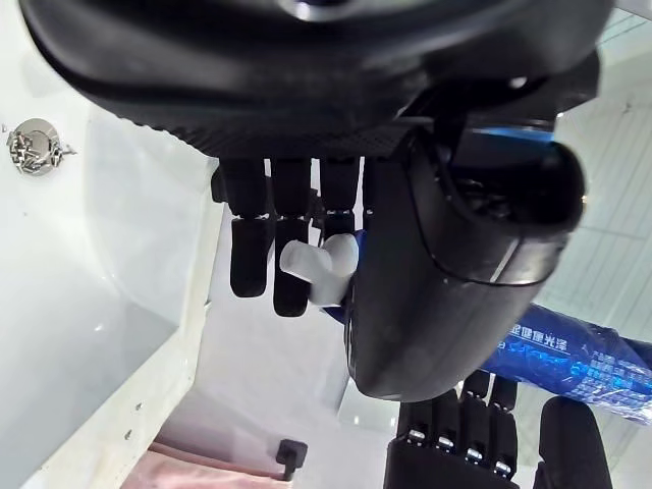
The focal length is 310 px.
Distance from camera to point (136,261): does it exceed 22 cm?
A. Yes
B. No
A
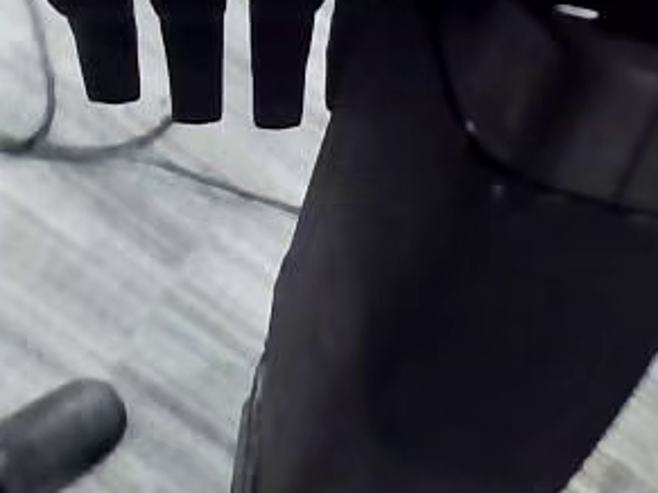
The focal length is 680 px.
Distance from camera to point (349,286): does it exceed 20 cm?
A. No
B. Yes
A
